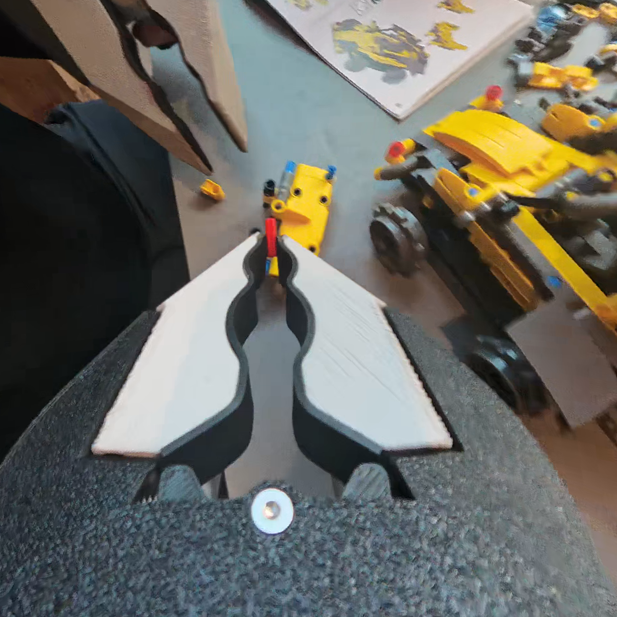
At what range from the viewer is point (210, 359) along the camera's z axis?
0.081 m

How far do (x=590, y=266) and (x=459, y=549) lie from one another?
0.153m

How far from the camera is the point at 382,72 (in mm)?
245

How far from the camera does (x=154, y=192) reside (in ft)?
1.168

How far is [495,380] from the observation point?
179 millimetres

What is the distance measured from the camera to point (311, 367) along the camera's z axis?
0.081 meters

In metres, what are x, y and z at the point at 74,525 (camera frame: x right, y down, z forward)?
(-0.035, 0.031, 0.053)

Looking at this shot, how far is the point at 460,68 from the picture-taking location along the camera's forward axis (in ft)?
0.799

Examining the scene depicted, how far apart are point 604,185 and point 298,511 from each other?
0.174 m

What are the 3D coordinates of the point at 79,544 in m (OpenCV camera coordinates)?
(-0.030, 0.031, 0.048)

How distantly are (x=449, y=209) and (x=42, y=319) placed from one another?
248mm

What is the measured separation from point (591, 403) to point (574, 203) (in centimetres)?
7.1

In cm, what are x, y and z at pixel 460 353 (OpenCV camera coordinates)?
(7.8, 2.2, 20.5)

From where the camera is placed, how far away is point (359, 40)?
0.251 meters

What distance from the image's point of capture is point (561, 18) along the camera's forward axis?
0.789ft

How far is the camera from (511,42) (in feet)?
0.811
